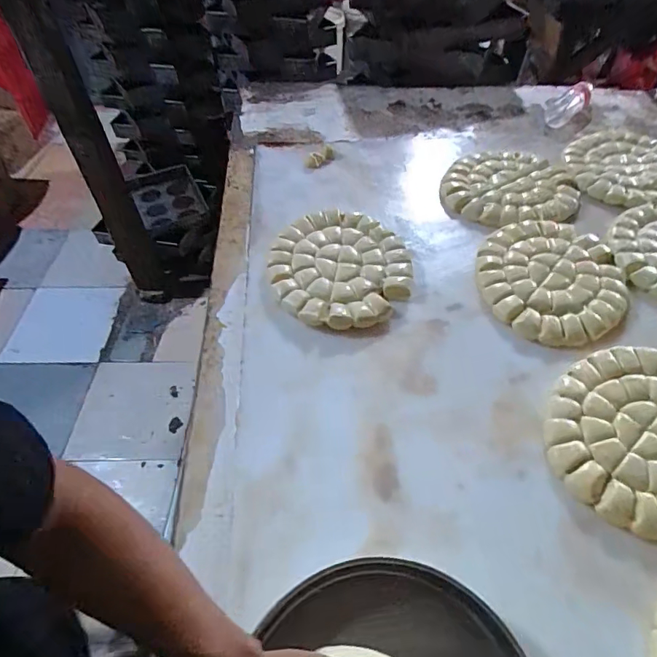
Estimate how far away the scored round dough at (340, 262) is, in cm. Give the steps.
Edge pixels: (267, 272), (413, 272)
Real size ≈ 27.6 cm
Size in the image = 413 - 267 = 146 px
Focal length ≈ 480 px
Depth = focal length · real size / size in the image = 480 · 27.6 / 146 = 90.7 cm
